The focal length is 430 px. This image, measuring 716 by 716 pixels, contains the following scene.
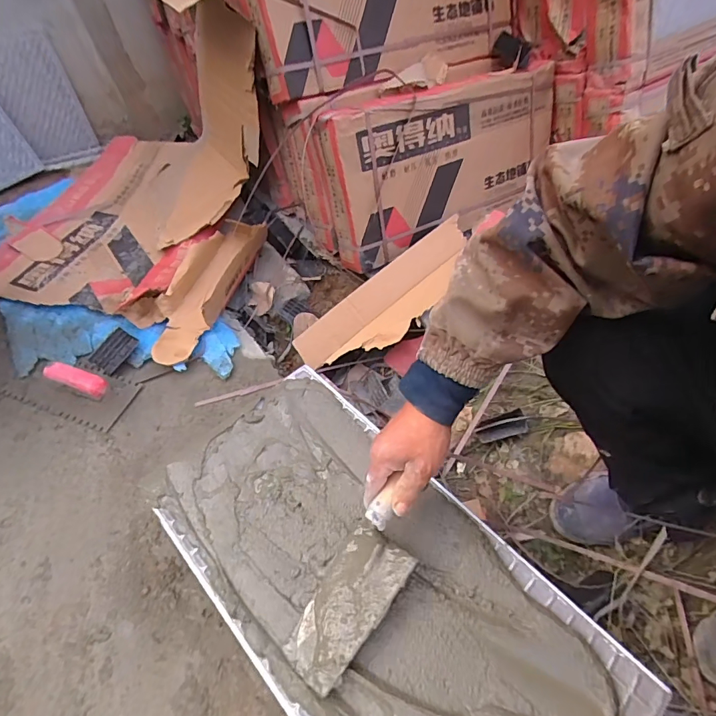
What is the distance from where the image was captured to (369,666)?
1.495 feet

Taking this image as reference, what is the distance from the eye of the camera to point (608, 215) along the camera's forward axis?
0.302m

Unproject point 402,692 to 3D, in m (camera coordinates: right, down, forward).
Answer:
(0.045, 0.343, 0.443)

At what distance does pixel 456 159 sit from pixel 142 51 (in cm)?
96.3

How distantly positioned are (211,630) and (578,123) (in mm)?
1256

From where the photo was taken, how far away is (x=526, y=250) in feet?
1.199

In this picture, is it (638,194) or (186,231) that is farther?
(186,231)

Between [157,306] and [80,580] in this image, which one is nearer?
[80,580]

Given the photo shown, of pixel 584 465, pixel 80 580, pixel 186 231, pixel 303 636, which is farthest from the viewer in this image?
pixel 186 231

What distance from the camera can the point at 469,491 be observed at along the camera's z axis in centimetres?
75.3

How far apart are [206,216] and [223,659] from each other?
33.95 inches

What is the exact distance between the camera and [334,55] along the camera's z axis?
82.9cm

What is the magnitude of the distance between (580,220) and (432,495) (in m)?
0.381

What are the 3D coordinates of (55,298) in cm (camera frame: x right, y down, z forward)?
(-64.0, -12.6, 91.5)

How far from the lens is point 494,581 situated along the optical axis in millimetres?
503

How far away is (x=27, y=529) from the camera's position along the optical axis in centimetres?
65.9

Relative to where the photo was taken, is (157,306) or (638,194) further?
(157,306)

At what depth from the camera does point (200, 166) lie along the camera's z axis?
3.606ft

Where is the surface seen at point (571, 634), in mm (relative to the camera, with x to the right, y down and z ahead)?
(231, 300, 469)

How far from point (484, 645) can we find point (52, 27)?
1626mm

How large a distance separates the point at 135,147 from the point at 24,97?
0.289m

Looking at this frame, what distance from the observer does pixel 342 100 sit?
0.861 meters

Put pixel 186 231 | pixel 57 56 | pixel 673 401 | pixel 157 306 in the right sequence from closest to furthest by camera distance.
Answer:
pixel 673 401
pixel 157 306
pixel 186 231
pixel 57 56
